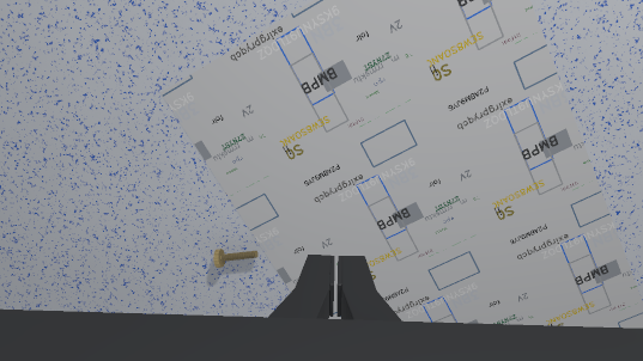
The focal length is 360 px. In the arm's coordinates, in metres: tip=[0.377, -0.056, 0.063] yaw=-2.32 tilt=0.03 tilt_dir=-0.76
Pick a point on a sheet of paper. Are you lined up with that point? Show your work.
Sheet of paper: at (419, 141)
Going straight down, the gripper lands at: (338, 175)
Offset right in the image ≈ 0.049 m
Offset up in the image ≈ 0.022 m
Image right, in the arm's axes = (cos(yaw), sin(yaw)) = (cos(-2.32), sin(-2.32)) = (-0.681, -0.732)
Image up, in the arm's axes = (-sin(yaw), cos(yaw)) = (0.732, -0.681)
Move = offset right · image right + offset up · image up = 0.049 · (-0.681, -0.732) + 0.022 · (0.732, -0.681) = (-0.017, -0.051) m
Goal = tip + move = (0.377, -0.056) + (-0.017, -0.051) = (0.360, -0.107) m
Length of the move = √((-0.017)² + (-0.051)²) = 0.054 m
Lined up (within 0.02 m)? 0.054 ≥ 0.02, so no
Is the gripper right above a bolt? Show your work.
Bolt: at (224, 257)
Going straight down, the gripper lands at: (338, 175)
Offset right in the image ≈ -0.073 m
Offset up in the image ≈ -0.055 m
Image right, in the arm's axes = (cos(yaw), sin(yaw)) = (cos(-2.32), sin(-2.32)) = (-0.681, -0.732)
Image up, in the arm's axes = (-sin(yaw), cos(yaw)) = (0.732, -0.681)
Move = offset right · image right + offset up · image up = -0.073 · (-0.681, -0.732) + (-0.055) · (0.732, -0.681) = (0.009, 0.091) m
Goal = tip + move = (0.377, -0.056) + (0.009, 0.091) = (0.386, 0.035) m
Length of the move = √(0.009² + 0.091²) = 0.091 m
Lined up (within 0.02 m)? 0.091 ≥ 0.02, so no
